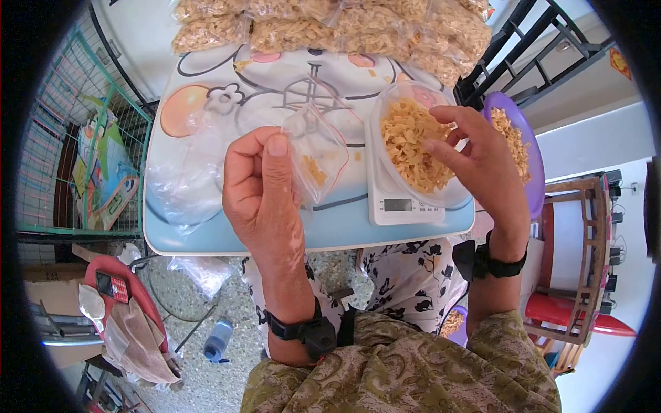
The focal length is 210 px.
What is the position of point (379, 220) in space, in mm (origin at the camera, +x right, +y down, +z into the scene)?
(56, 18, 287)

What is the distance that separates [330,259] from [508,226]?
705mm

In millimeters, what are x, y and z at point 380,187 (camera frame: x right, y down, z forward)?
(57, -27, 288)

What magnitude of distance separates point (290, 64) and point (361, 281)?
0.78 m

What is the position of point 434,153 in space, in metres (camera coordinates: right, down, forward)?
(0.105, -0.059, 0.213)

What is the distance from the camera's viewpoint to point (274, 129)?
5.74 inches

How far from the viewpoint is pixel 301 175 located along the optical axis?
16.7 centimetres

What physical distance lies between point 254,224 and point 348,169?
17.6 cm

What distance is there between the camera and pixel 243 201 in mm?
154

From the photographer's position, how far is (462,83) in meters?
1.13

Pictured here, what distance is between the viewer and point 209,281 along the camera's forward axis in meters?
0.60

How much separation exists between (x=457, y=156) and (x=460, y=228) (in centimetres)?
21.9

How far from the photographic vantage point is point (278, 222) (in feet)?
0.50

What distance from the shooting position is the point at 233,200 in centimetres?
14.9

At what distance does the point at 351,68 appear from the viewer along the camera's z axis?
322 millimetres

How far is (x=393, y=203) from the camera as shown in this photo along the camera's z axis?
0.967 feet
